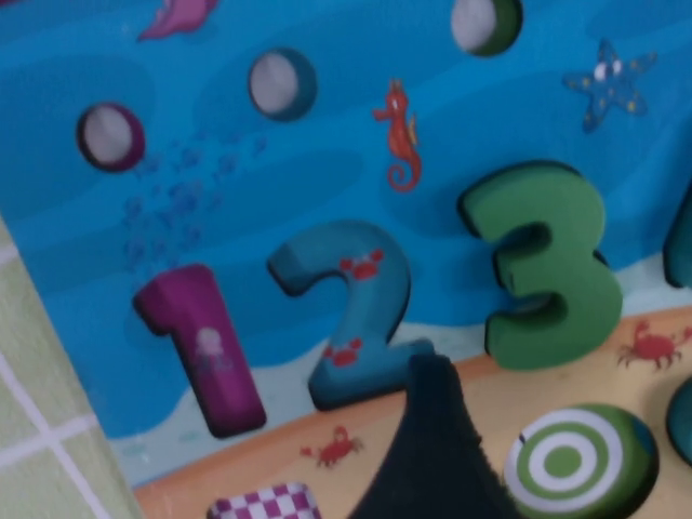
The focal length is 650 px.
### What depth does the camera see the spot at pixel column 421, row 407 at?
[A] 0.092 m
[B] 0.188 m
[A]

### What depth does the camera see the spot at pixel column 425, row 423 at?
[A] 0.087 m
[B] 0.056 m
[C] 0.036 m
[D] 0.023 m
[A]

### What depth does the camera see the spot at pixel column 448, row 363 at?
[A] 0.064 m
[B] 0.182 m
[C] 0.108 m
[C]

### What depth does the camera see the spot at pixel column 482, row 502 at?
[A] 0.067 m
[B] 0.039 m
[A]

